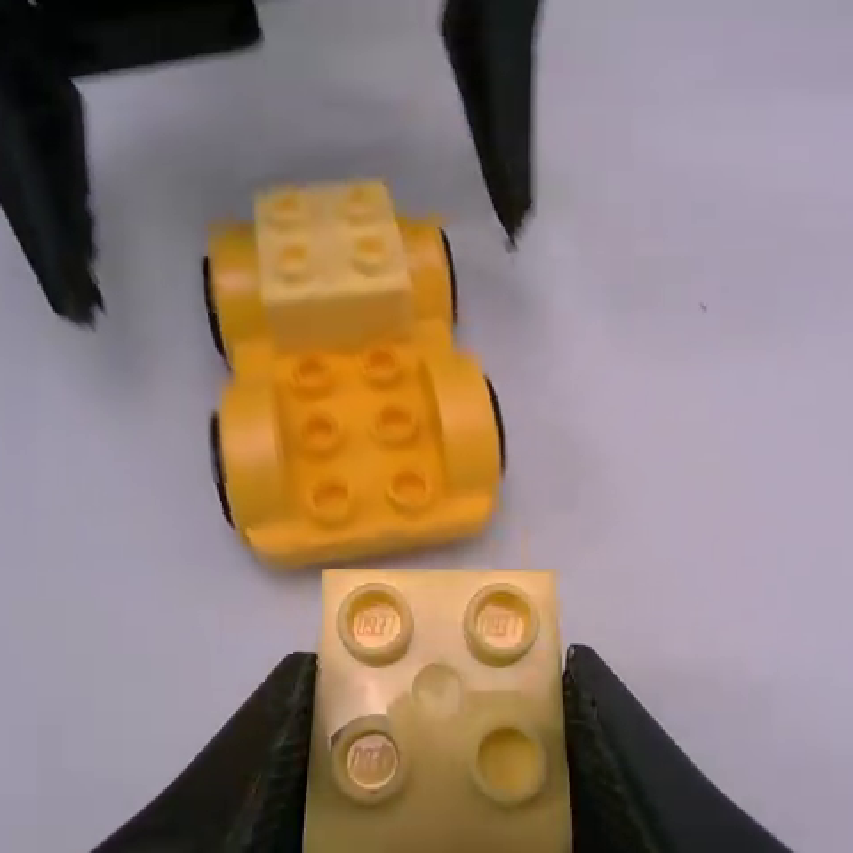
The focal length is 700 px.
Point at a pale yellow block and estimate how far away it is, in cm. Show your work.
Pixel: (438, 756)
Edges: (315, 710), (562, 710)
Apparent span = 562 - 315 = 247 px
True span ≈ 3.1 cm
Distance from the camera = focal length × true span / apparent span = 700 × 3.1 / 247 = 8.8 cm
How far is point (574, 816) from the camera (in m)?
0.084
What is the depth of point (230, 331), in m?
0.163
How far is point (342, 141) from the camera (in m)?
0.237
